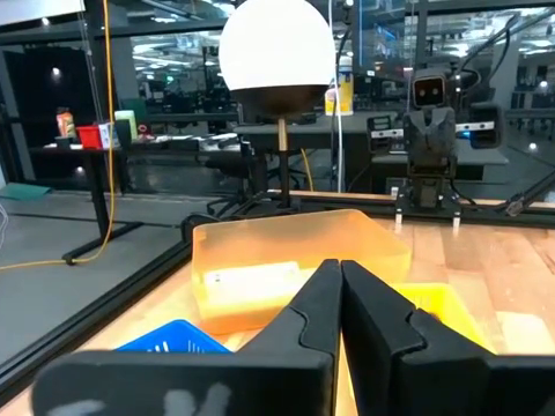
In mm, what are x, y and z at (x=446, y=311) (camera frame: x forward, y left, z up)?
(362, -170, -104)

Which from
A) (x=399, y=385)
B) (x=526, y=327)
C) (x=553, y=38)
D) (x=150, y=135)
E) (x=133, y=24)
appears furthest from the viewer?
(x=133, y=24)

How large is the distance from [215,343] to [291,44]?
0.49 meters

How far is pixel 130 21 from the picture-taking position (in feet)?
12.83

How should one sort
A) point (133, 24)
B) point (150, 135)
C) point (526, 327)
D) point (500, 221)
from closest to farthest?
point (526, 327)
point (500, 221)
point (150, 135)
point (133, 24)

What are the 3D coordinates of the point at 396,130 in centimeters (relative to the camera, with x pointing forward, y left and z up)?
(56.3, -18.2, 12.0)

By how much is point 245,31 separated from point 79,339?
493 millimetres

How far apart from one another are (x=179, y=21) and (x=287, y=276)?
399.9cm

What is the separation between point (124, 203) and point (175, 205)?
23.63 inches

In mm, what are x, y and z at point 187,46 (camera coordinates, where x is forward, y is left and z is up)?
(3804, 884, 1606)

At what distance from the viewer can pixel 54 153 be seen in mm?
2635

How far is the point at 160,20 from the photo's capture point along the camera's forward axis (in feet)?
12.61

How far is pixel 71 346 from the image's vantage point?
0.40 meters

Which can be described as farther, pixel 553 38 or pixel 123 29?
pixel 123 29

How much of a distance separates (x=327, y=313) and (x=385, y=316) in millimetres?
11

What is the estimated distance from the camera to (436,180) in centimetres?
69.1

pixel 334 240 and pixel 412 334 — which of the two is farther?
pixel 334 240

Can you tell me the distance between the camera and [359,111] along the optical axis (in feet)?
5.11

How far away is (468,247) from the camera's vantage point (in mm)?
592

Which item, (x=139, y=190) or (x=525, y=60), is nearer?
(x=525, y=60)

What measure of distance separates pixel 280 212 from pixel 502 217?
0.42m

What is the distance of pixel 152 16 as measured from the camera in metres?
3.85

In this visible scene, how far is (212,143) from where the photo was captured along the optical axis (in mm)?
2359
